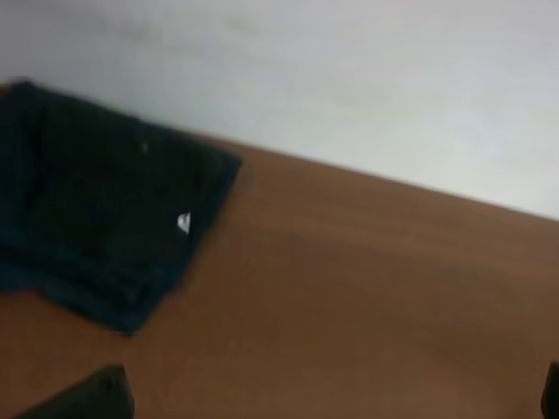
[INFO] the T-shirt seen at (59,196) left or right of hand: left
[INFO] forward end effector travel left to the T-shirt: 312mm
